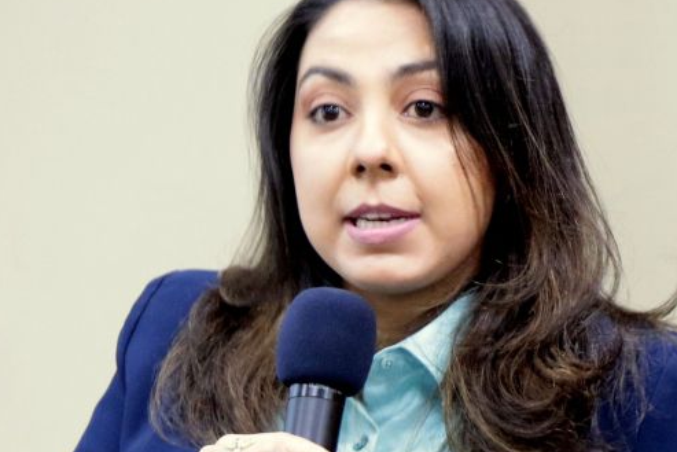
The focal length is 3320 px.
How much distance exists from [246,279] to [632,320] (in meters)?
0.51

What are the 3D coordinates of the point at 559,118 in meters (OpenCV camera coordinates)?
(0.25, -0.12, 3.78)

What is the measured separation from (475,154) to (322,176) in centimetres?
18

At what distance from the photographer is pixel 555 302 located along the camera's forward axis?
3626 mm

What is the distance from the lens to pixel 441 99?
3.53 meters

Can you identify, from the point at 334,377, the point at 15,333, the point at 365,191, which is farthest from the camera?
the point at 15,333

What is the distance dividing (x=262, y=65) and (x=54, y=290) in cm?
247

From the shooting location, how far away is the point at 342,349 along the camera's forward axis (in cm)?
283

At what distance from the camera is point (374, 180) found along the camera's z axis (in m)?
3.44

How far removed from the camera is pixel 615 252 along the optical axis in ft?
12.6

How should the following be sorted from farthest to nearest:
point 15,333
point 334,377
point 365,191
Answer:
point 15,333
point 365,191
point 334,377

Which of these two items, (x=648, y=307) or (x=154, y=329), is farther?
(x=648, y=307)

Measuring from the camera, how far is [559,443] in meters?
3.38

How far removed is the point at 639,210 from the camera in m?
7.01

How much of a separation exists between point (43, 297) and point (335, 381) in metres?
3.73

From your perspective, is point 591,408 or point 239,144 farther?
point 239,144

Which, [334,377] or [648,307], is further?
[648,307]

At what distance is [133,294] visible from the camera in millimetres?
6559

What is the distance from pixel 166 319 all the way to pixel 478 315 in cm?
50

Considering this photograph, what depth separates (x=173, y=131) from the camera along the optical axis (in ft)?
21.6

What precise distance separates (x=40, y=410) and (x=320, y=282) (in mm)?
2537

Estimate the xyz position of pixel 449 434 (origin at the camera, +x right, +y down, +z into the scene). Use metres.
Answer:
(0.12, 0.22, 3.44)

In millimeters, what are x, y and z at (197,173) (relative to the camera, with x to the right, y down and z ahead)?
(-281, -104, 6603)
